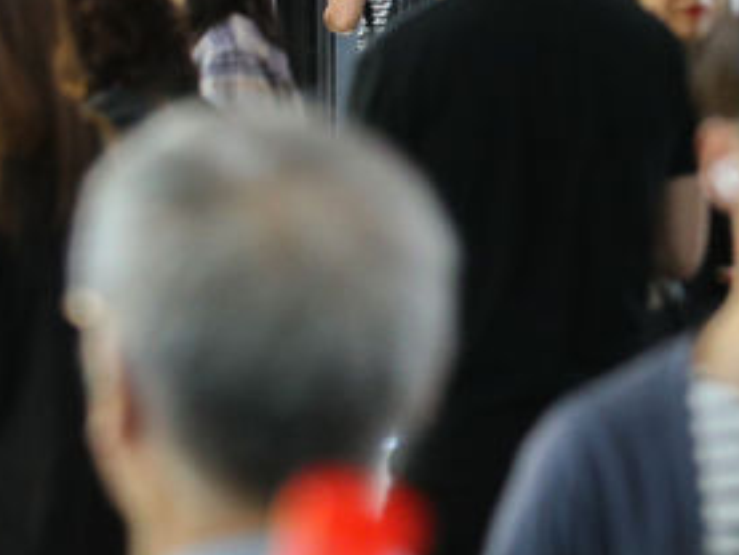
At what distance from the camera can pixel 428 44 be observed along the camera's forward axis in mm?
6786

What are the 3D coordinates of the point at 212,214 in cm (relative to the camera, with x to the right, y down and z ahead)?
(-8, -3, 294)

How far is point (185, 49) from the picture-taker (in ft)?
25.6

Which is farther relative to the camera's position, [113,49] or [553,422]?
[113,49]

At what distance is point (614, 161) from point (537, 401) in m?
0.34

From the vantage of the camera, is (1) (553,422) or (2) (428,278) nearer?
(2) (428,278)

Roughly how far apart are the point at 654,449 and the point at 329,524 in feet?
5.70

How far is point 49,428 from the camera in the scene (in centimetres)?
647

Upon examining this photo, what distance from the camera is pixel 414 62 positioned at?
22.2 feet

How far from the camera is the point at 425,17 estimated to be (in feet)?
22.6

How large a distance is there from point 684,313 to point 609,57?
3.35 feet

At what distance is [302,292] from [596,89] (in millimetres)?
3879

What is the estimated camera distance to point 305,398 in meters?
2.93

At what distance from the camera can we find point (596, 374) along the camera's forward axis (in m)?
6.76

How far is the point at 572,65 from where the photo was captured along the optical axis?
678 centimetres

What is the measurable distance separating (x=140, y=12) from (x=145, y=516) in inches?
181

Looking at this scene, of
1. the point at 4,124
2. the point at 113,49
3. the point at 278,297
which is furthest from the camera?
the point at 113,49

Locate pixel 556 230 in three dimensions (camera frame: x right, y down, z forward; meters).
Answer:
(0.21, -0.05, 6.70)

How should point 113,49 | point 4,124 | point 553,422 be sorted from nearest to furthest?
point 553,422, point 4,124, point 113,49

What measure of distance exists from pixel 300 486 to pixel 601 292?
12.4 ft

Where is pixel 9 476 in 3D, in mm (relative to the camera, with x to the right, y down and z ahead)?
(-396, 218, 6487)

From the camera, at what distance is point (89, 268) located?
306 centimetres
